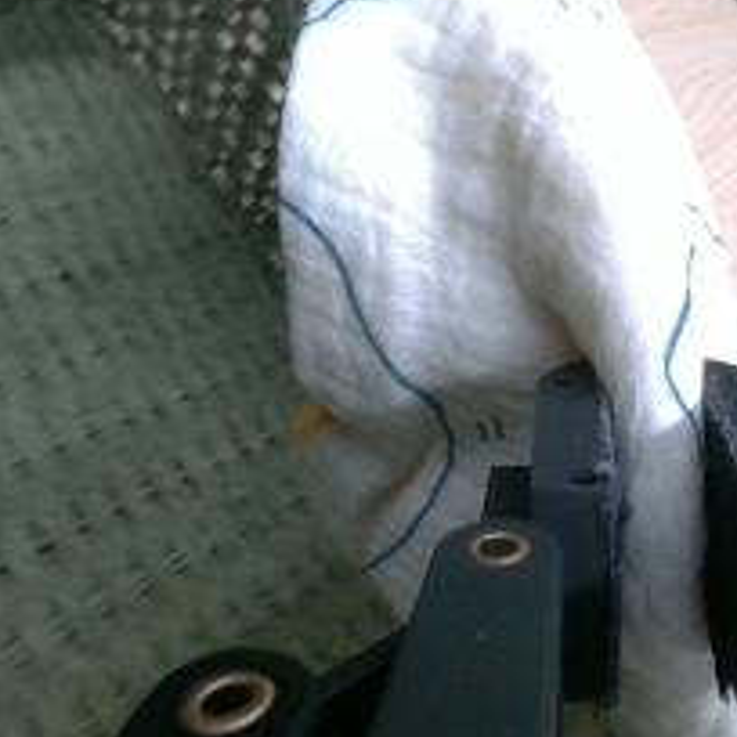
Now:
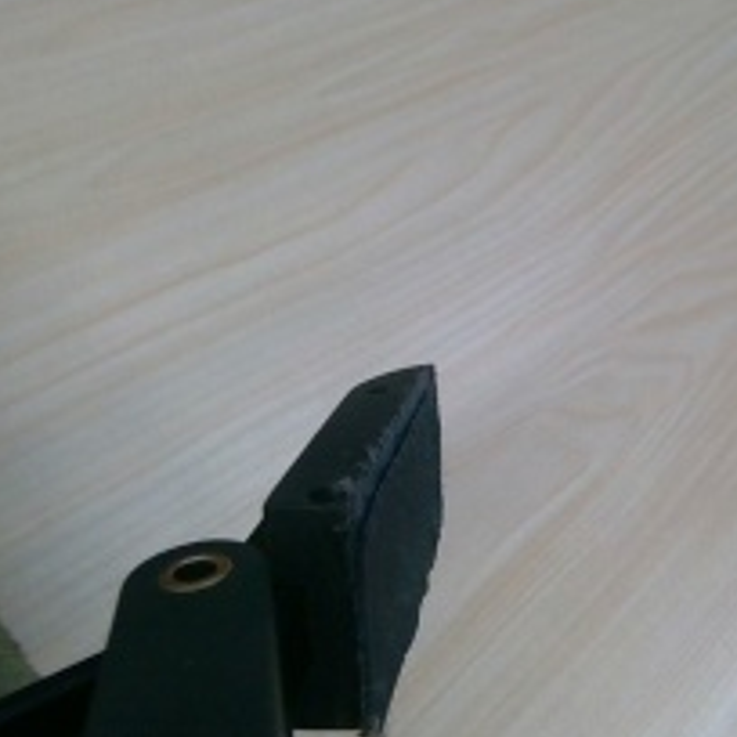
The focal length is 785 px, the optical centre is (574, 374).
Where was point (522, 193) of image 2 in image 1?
hidden
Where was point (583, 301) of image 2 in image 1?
hidden
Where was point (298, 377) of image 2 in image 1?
hidden
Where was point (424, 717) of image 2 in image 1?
hidden
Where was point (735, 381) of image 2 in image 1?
out of view
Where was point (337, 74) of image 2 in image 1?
hidden
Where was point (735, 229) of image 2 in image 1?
out of view
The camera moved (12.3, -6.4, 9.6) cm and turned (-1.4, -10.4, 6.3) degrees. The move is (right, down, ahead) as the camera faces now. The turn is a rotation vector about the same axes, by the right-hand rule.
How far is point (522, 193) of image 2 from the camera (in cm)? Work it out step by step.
Match in image 1: hidden, so can't triangulate
Estimated depth: about 34.3 cm
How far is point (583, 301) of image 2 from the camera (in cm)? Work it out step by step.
Match in image 1: hidden, so can't triangulate
Estimated depth: about 32.3 cm
